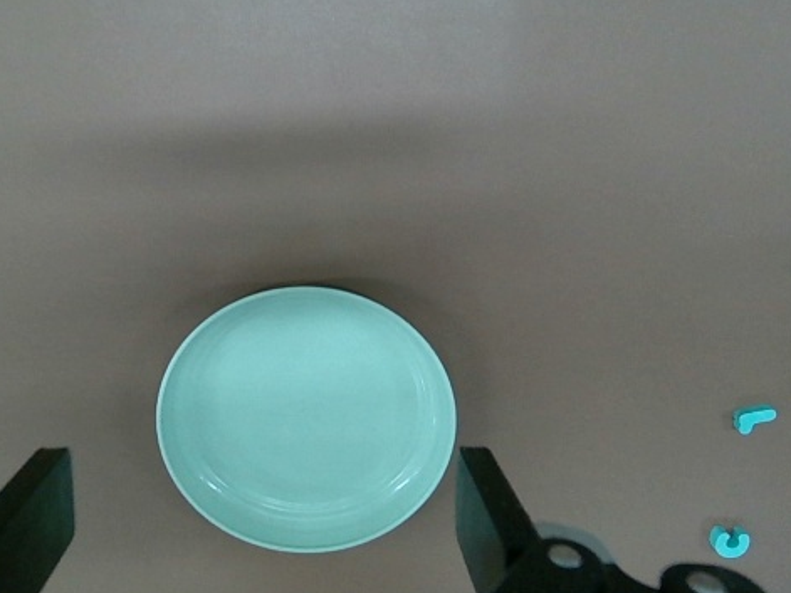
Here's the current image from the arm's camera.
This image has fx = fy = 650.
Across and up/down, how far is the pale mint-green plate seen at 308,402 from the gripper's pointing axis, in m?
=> 0.010 m to the right, 0.091 m down.
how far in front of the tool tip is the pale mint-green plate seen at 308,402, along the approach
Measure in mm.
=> Around 277 mm.
